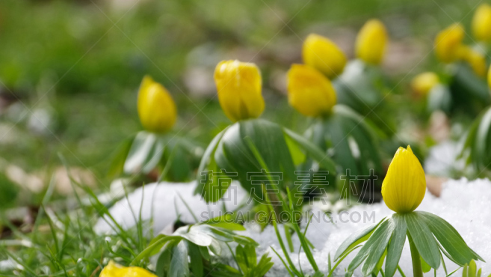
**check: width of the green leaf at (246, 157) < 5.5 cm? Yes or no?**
yes

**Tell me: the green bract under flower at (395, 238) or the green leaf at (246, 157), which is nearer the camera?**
the green bract under flower

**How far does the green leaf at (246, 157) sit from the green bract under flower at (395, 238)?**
3.3 in

